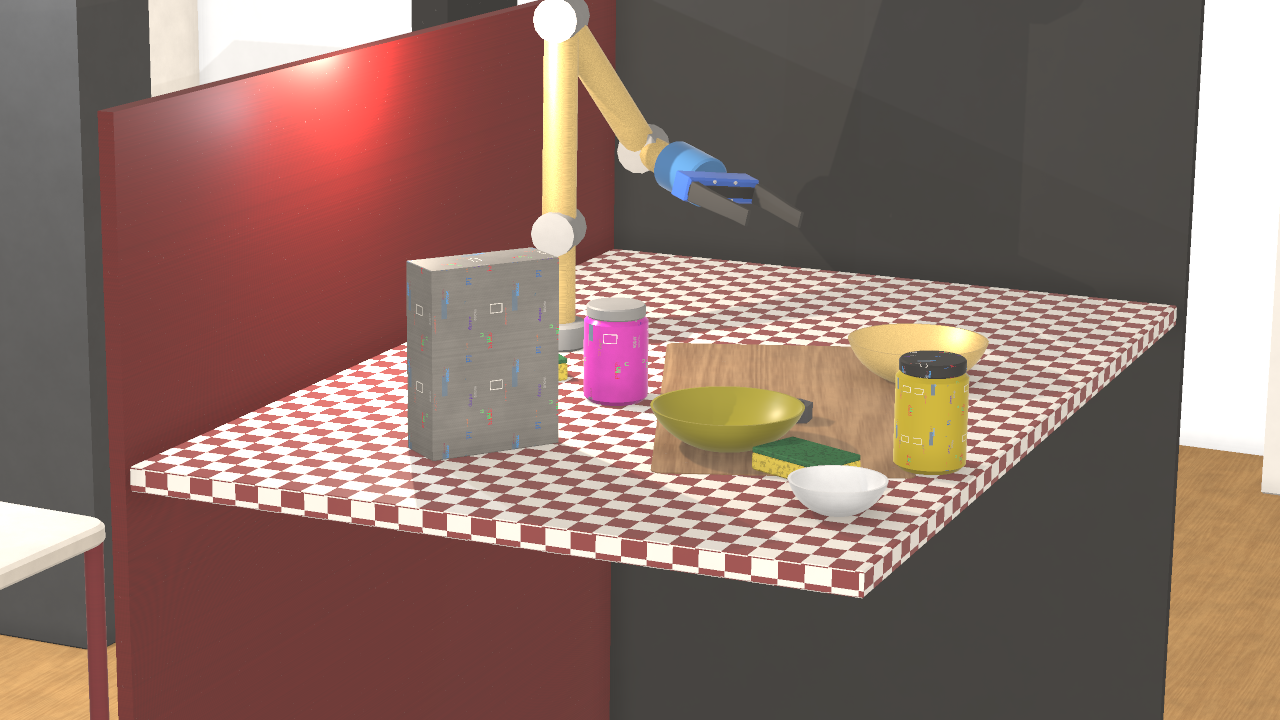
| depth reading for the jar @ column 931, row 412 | 3.2 m |
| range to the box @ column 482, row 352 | 3.3 m |
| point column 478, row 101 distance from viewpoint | 3.9 m |
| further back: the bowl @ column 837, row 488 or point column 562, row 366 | point column 562, row 366 |
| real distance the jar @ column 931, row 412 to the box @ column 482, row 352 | 0.5 m |
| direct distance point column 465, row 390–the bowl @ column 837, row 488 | 0.4 m |
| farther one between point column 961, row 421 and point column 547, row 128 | point column 547, row 128 |
